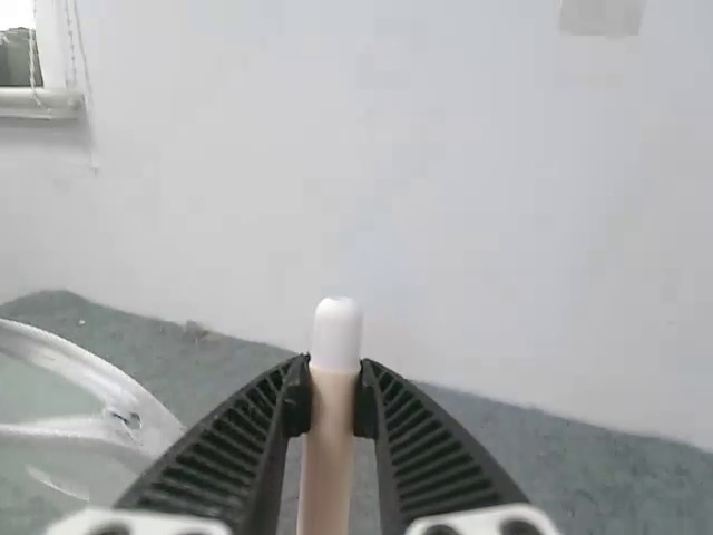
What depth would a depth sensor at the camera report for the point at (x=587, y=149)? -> 42.1 cm.
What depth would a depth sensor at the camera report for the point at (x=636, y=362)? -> 45.7 cm.
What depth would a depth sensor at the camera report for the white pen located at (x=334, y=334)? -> 12.2 cm.
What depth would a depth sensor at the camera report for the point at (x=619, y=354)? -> 46.1 cm.
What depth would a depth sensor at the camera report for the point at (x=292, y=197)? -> 53.5 cm.
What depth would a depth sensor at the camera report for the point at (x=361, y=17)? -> 45.5 cm.
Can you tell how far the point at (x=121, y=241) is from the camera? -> 64.4 cm.
